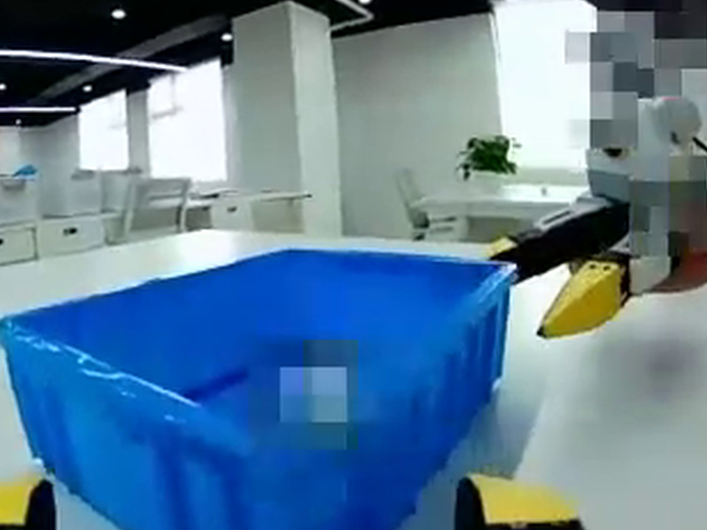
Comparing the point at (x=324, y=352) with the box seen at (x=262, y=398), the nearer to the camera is the box seen at (x=262, y=398).
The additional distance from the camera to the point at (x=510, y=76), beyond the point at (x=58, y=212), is 94.0 inches.
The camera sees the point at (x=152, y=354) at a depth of 9.3 inches.
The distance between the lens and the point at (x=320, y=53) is 175.2 inches.
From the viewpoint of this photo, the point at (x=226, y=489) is 3.8 inches away.
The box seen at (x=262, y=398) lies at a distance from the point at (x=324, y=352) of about 2.7 inches.
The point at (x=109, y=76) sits 218.3 inches from the camera.
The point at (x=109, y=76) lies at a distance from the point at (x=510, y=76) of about 197.8 inches.
